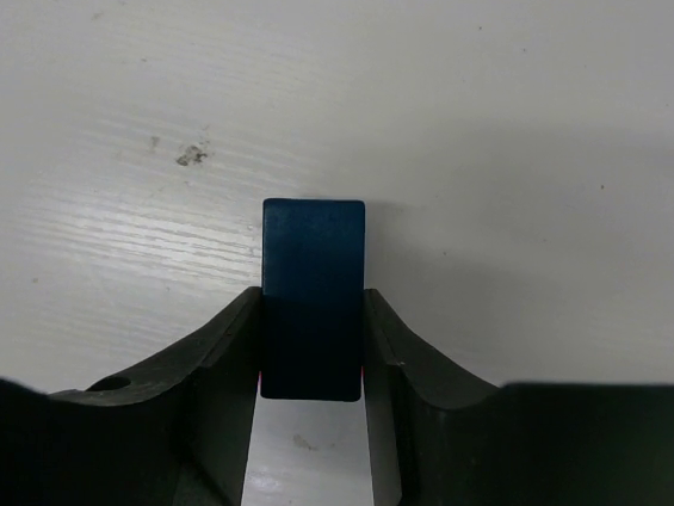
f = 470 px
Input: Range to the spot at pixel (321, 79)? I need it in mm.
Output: Approx. 173 mm
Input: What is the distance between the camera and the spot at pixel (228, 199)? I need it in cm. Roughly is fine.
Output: Approx. 18 cm
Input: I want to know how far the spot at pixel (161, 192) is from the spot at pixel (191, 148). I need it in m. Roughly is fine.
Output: Approx. 0.02 m
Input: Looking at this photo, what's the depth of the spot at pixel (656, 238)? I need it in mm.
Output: Approx. 176 mm
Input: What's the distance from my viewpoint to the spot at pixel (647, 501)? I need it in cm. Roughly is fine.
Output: Approx. 3 cm
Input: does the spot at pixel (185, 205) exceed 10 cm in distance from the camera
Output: Yes
